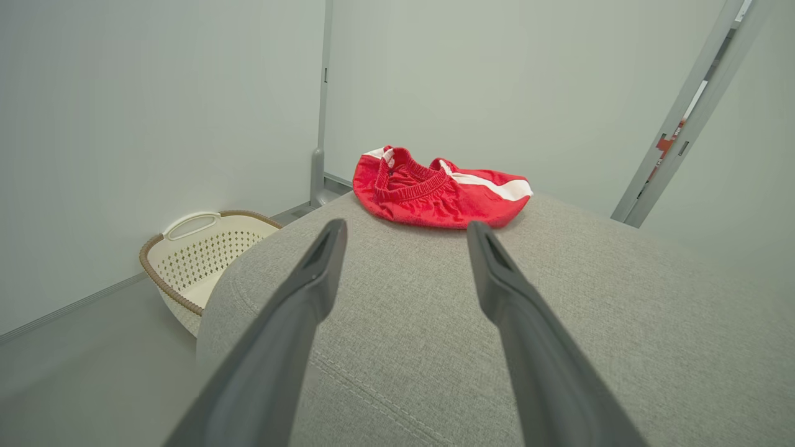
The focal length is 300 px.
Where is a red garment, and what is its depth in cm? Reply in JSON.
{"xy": [443, 196], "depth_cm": 39.0}
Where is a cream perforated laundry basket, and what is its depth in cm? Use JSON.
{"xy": [186, 258], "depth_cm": 62.7}
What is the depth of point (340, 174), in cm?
112.4
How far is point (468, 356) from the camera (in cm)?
23.4
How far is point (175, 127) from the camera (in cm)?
52.5
